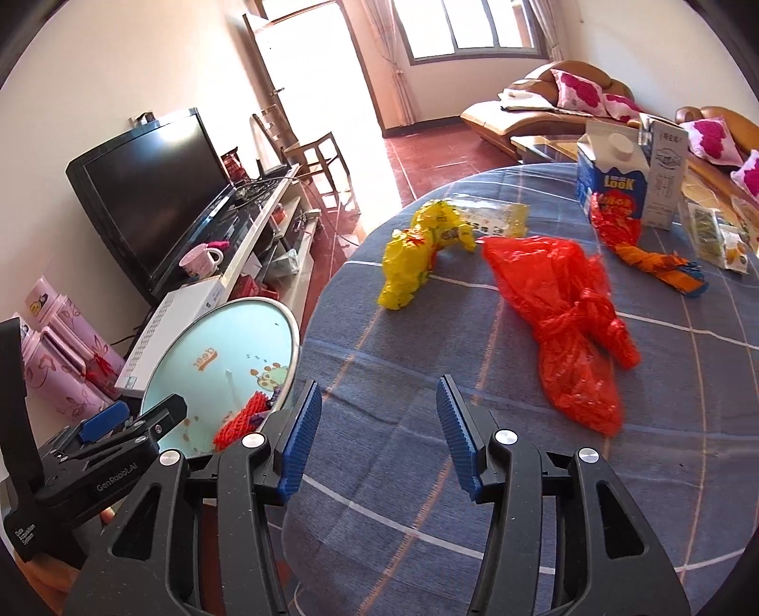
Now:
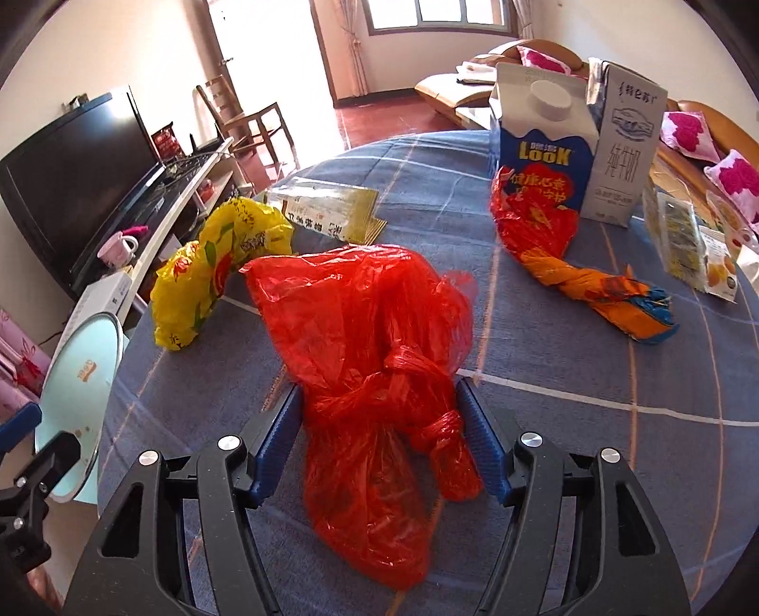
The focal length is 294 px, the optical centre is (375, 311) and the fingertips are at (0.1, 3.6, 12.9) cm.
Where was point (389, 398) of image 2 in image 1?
[587, 314]
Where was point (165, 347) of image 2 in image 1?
[382, 308]
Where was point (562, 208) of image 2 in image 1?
[630, 219]
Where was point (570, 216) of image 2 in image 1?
[636, 223]
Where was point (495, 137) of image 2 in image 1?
[584, 171]
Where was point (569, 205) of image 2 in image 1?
[634, 217]
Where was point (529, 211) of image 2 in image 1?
[615, 220]
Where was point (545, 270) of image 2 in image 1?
[630, 254]
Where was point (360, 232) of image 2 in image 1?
[519, 233]
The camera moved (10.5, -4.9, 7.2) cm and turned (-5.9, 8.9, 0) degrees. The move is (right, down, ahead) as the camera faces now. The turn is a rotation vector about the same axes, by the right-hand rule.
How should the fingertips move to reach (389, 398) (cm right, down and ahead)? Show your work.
Match in image 1: (587, 314)
Lens distortion: too large to triangulate
Depth ≈ 10.3 cm
Right of the camera ≈ 0.5 cm
Down from the camera ≈ 3.2 cm
From the fingertips = (right, down, depth) − fingertips = (0.5, 3.2, 10.3) − (0.1, 3.6, 12.9) = (0.4, -0.4, -2.6) cm
Would closing now pinch that exact spot? maybe
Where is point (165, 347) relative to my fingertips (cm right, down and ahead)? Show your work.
Match in image 1: (382, 308)
Lens distortion: too large to triangulate
Depth ≈ 14.8 cm
Right of the camera ≈ -13.1 cm
Down from the camera ≈ 2.2 cm
From the fingertips = (right, down, depth) − fingertips = (-13.1, 2.2, 14.8) − (0.1, 3.6, 12.9) = (-13.2, -1.4, 1.9) cm
Would closing now pinch that exact spot? no
